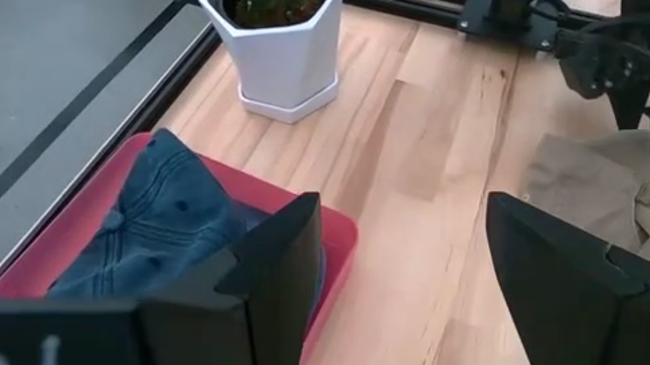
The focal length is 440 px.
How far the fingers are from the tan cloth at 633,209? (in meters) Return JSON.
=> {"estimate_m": 0.419}
